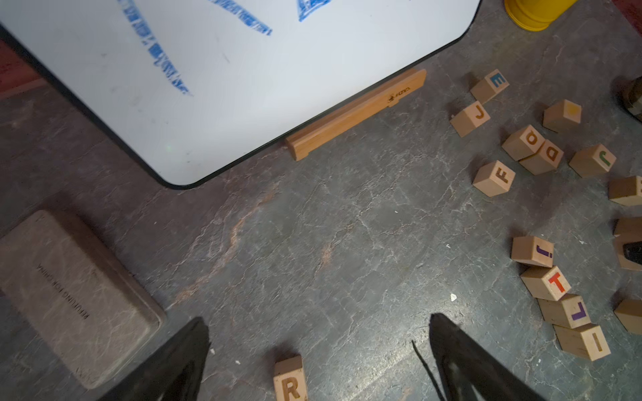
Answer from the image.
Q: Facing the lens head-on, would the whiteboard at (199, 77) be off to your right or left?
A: right
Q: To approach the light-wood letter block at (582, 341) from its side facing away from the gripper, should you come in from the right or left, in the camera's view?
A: right
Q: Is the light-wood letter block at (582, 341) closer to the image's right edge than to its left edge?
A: yes
